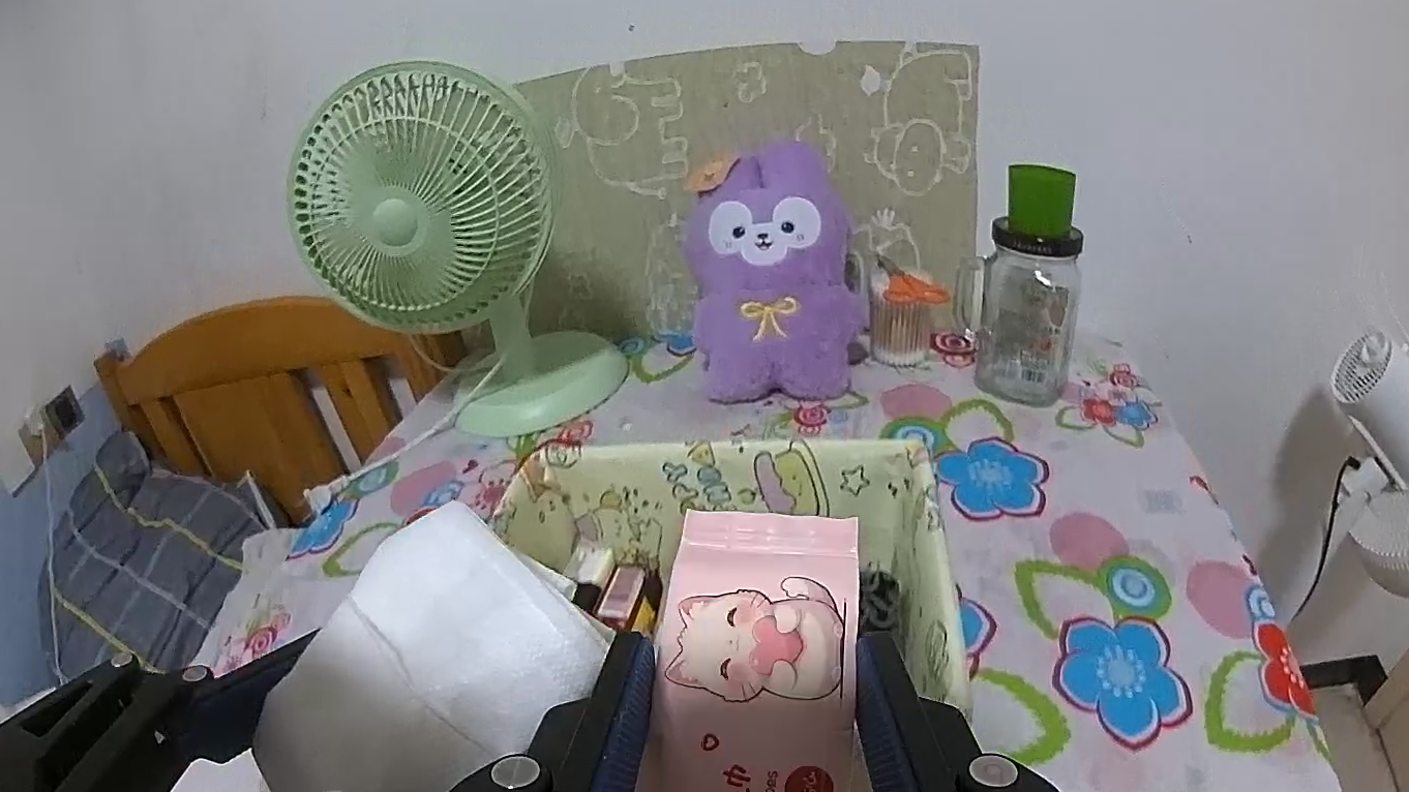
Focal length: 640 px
Q1. If a grayscale depth render shows close things white and distant things black, which would be whiter, the purple plush toy or the pink packet at (743, 783)?
A1. The pink packet

Q2. Using a heat-style depth colormap where near is light and far is dark, would the purple plush toy or the pink packet at (743, 783) be the lighter patch? Answer the purple plush toy or the pink packet at (743, 783).
A2. The pink packet

